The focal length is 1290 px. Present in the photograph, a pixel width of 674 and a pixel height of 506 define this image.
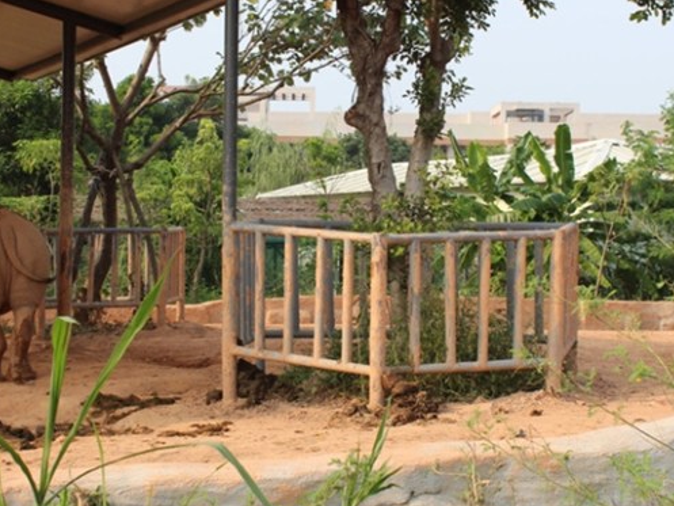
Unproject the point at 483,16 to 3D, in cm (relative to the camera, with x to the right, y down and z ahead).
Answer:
(118, -190, 1037)

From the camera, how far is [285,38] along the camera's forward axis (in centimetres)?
1448

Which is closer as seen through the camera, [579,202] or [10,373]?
[10,373]

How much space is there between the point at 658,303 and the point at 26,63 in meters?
7.43

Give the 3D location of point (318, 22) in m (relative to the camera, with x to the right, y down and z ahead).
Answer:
(-0.21, -2.59, 14.47)

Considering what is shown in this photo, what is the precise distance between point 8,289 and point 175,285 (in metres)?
3.96

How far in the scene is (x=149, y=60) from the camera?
14248 millimetres

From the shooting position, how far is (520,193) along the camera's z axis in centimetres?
1660

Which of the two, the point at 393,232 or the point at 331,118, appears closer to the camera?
the point at 393,232

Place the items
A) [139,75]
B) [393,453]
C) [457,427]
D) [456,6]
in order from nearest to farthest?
1. [393,453]
2. [457,427]
3. [456,6]
4. [139,75]

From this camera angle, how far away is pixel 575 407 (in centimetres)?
718

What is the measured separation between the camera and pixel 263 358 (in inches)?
310

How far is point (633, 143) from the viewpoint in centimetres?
1815

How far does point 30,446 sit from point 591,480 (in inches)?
117

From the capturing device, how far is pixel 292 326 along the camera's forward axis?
7788 mm

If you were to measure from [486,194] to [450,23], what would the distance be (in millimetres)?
6067

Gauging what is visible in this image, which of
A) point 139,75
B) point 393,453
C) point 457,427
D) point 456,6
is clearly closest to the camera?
point 393,453

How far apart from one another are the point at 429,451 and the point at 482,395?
79.4 inches

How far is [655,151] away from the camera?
18.9m

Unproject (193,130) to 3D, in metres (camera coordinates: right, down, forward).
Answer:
(-4.01, -3.40, 36.00)

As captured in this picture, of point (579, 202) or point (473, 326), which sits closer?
point (473, 326)

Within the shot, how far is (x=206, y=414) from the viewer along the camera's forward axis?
7.81 m

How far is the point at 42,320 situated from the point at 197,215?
8.03m
